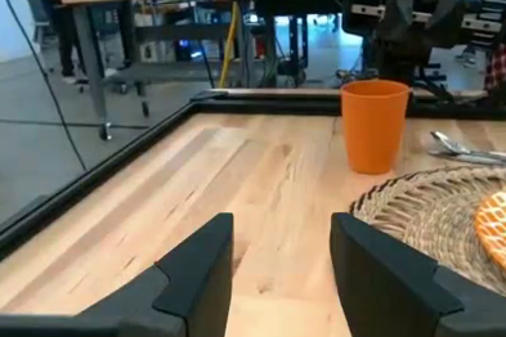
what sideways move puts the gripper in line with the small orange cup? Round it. right by 13 cm
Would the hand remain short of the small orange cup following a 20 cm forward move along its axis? yep
